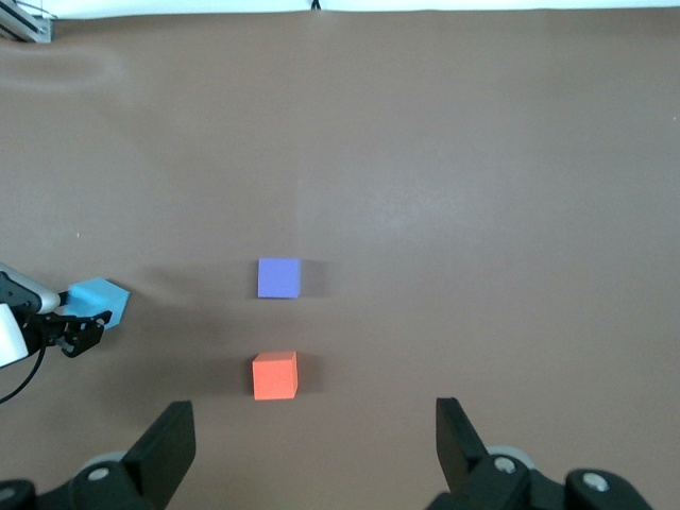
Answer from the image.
| distance from camera to the surface at [384, 284] (mm) | 701 |
| camera-to-surface at [491, 128] distance (mm) | 693 |
| estimated depth of the surface at [192, 81] (mm) | 689 |
| estimated 3D distance, the surface at [149, 269] to the surface at [491, 128] (mm) | 629 |
| distance from camera to the surface at [118, 412] (mm) | 706 |
| camera range to the surface at [81, 453] (mm) | 707 |
